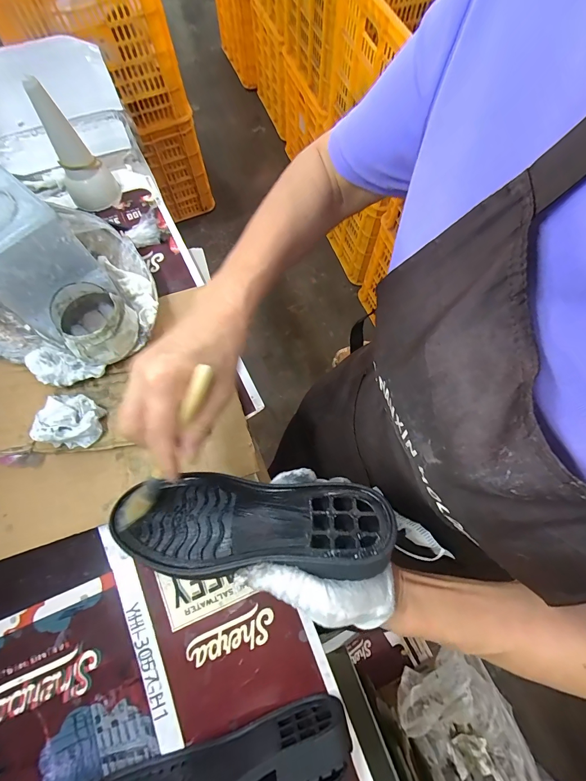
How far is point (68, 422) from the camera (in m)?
0.34
